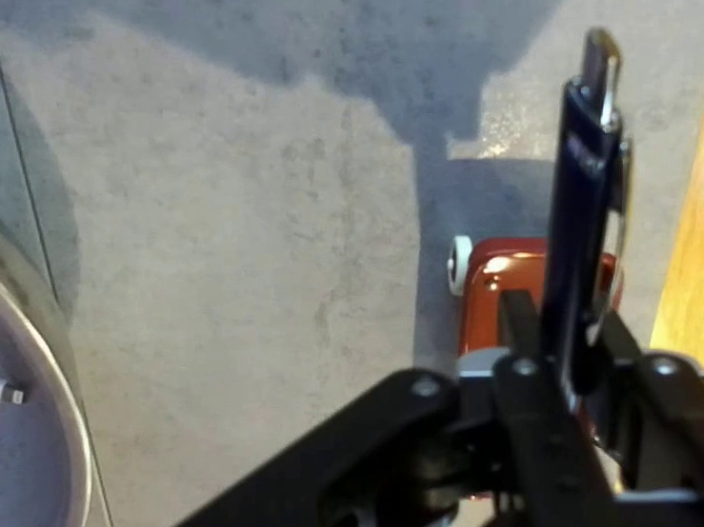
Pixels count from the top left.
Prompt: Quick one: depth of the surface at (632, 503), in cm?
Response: 9.2

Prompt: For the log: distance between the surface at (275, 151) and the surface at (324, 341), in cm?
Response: 7.7

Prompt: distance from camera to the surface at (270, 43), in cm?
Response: 21.6

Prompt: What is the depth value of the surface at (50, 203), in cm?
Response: 23.9

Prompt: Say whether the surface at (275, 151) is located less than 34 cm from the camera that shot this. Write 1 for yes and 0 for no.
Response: 1

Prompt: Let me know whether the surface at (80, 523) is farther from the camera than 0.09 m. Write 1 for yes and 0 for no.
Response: 1

